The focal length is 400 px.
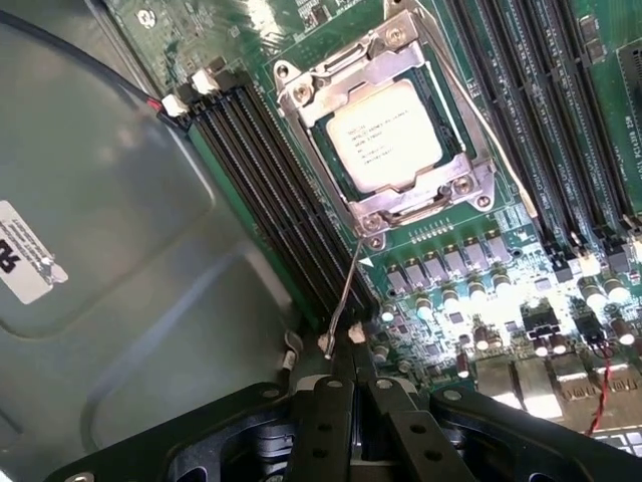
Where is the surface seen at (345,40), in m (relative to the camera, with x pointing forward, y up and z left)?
(0.169, 0.088, -0.011)

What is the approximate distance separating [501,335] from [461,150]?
10.8cm

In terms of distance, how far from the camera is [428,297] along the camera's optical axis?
8.52 inches

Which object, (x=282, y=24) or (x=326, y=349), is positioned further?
(x=326, y=349)

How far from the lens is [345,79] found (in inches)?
6.72

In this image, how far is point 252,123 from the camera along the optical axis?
196 millimetres

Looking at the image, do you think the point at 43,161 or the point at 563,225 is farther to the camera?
the point at 563,225

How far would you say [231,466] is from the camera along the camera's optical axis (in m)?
0.090

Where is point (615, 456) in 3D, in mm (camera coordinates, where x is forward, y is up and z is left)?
(73, -39, -55)

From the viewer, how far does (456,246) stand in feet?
0.651

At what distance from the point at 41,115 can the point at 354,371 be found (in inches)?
5.66

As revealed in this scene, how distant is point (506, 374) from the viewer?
211mm

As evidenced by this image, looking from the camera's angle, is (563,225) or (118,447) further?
(563,225)

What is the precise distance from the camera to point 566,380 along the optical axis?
0.660 feet

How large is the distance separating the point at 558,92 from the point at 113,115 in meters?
0.187

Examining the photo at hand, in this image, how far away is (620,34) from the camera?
5.74 inches

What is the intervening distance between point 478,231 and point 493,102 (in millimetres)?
61
